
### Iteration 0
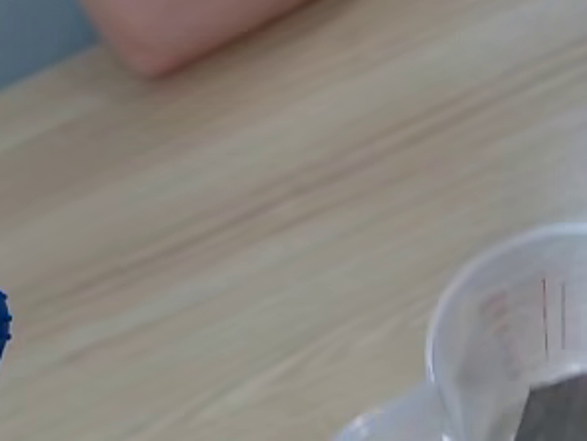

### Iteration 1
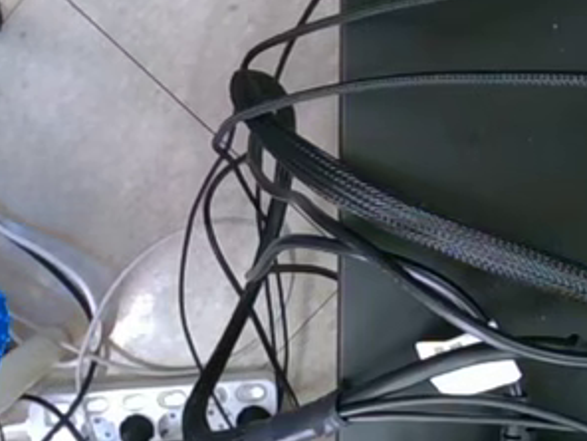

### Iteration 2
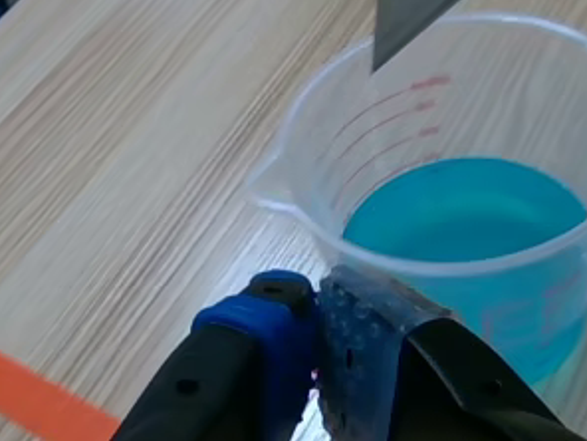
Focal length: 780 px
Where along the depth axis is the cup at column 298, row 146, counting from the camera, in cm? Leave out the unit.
22.3
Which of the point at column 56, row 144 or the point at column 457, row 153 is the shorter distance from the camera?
point at column 457, row 153
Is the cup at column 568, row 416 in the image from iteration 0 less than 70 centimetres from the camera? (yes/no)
yes
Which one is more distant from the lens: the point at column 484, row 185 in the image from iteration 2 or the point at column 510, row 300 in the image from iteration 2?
point at column 484, row 185 in the image from iteration 2
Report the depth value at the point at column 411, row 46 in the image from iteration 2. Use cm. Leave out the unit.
23.3
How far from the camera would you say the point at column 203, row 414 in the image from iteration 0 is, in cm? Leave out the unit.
34.5
